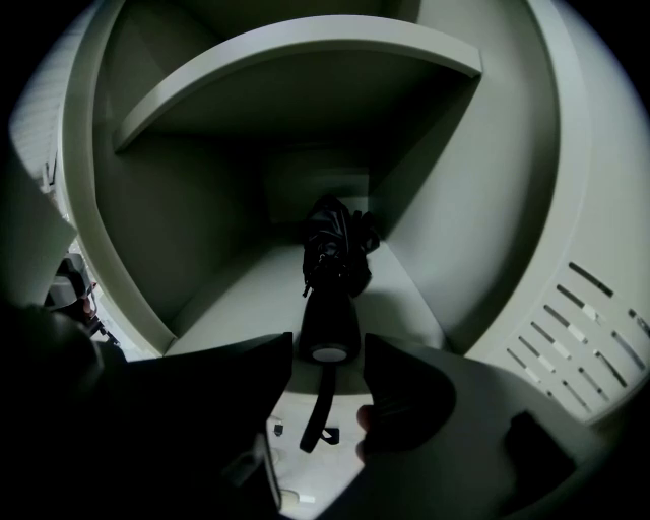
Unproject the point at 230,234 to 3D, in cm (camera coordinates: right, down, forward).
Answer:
(-18.3, -4.7, 26.2)

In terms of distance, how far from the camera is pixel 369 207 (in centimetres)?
40.2

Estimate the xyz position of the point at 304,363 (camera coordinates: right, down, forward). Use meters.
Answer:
(-0.017, 0.079, 0.103)

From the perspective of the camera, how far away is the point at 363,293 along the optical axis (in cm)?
16.8

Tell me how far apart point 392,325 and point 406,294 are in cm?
5.0

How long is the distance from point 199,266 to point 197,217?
71mm

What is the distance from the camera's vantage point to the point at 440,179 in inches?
4.27

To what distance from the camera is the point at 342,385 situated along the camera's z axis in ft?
0.284

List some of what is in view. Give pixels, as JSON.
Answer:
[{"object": "folded black umbrella", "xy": [331, 264]}]

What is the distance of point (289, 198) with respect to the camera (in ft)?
1.376

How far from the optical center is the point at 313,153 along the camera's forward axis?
14.10 inches

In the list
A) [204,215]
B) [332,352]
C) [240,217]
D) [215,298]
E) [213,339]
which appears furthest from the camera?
[240,217]

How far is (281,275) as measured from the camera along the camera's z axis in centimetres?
20.8

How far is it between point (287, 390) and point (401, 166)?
0.902 feet

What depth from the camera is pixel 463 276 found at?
9.2 cm

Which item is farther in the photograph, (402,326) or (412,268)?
(412,268)

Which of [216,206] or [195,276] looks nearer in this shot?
[195,276]

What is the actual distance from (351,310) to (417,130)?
7.76 inches
